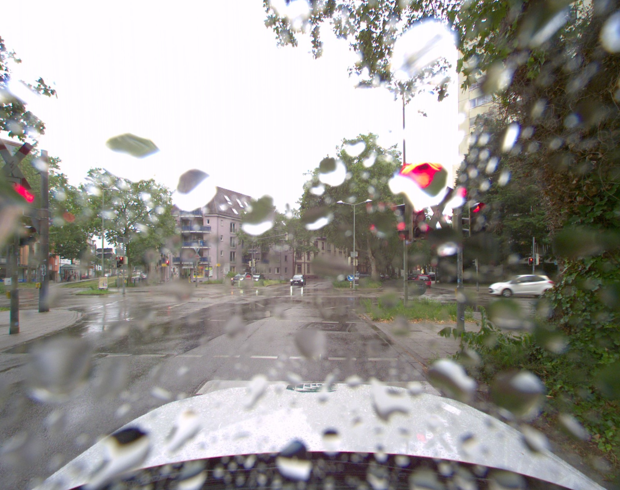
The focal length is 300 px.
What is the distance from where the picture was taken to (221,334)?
23.4 ft

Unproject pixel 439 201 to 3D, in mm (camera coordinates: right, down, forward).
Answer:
(3062, -1004, 7197)

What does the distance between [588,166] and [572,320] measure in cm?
154

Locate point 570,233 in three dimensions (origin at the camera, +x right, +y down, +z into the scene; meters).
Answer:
(21.38, -0.89, 24.90)

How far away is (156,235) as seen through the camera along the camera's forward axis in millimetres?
34509

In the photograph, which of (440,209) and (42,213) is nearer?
(440,209)

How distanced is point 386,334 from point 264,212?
49.4 metres

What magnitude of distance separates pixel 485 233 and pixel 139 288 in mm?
33906

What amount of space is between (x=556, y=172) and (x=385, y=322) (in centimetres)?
642

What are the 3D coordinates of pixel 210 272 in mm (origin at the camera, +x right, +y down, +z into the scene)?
(-17893, 4985, 52985)

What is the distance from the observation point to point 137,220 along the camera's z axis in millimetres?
34901

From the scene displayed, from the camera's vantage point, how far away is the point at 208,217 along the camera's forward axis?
53919 millimetres

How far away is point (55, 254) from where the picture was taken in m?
8.09

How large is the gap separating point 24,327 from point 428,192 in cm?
1146

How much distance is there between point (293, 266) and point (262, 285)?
38.2 m

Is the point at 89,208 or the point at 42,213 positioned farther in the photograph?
the point at 89,208

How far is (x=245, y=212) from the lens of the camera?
56880mm

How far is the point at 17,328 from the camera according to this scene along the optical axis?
753cm

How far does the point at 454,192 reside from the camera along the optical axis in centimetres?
704

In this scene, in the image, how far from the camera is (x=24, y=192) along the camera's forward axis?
25.3 ft

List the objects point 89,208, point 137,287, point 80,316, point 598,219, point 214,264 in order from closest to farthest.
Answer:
1. point 80,316
2. point 598,219
3. point 89,208
4. point 137,287
5. point 214,264

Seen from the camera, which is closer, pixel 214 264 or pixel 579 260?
pixel 579 260

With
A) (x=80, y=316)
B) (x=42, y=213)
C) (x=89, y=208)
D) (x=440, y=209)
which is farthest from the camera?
(x=89, y=208)
